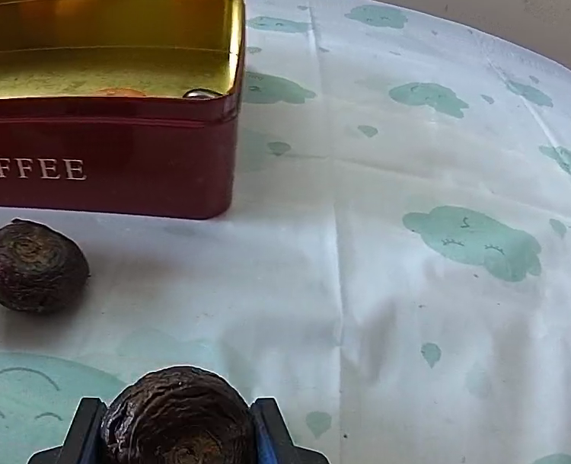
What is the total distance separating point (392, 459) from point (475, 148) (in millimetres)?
206

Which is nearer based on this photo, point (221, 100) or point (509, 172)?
point (221, 100)

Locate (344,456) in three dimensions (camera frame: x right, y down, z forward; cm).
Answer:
(1.9, 6.2, 12.2)

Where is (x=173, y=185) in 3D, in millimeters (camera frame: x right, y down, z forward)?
(-41, -18, 171)

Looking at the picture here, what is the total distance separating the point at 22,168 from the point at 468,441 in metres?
0.187

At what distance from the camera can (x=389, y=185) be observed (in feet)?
0.726

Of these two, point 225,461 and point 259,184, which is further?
point 259,184

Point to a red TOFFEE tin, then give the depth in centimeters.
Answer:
[28, 173], 16.2 centimeters

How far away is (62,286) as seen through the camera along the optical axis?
13.2cm

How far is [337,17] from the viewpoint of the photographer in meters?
0.418

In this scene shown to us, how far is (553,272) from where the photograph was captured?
20.0cm

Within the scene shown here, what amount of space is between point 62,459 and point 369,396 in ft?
0.307

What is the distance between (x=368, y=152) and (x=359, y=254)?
7.8cm

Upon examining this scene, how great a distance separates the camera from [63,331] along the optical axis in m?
0.134

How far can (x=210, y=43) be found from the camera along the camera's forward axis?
303mm

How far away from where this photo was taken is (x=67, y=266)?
135 mm

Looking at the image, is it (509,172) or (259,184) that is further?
(509,172)

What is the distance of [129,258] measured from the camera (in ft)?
0.530
